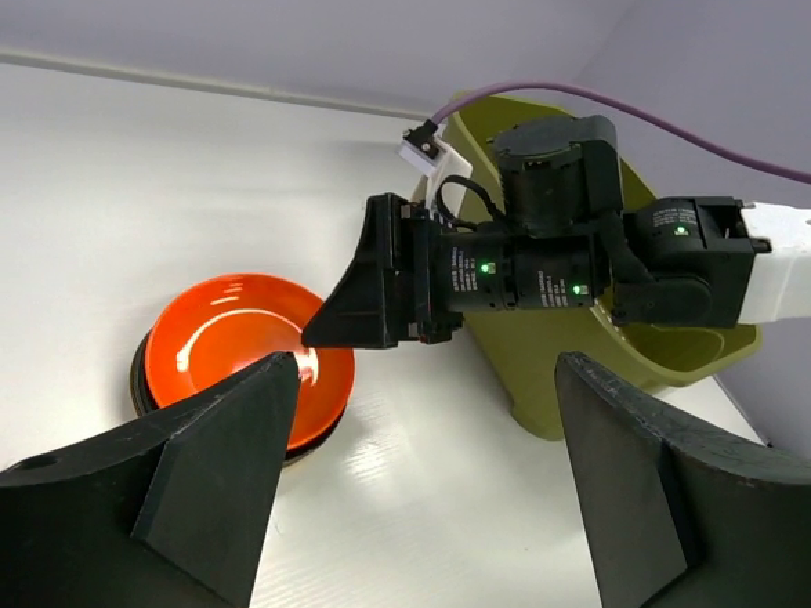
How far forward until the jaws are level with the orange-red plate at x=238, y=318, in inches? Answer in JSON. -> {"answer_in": 7.2}
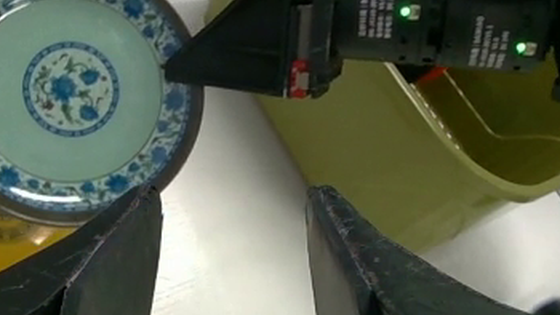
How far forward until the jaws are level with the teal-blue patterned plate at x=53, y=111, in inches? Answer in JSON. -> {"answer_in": 5.7}
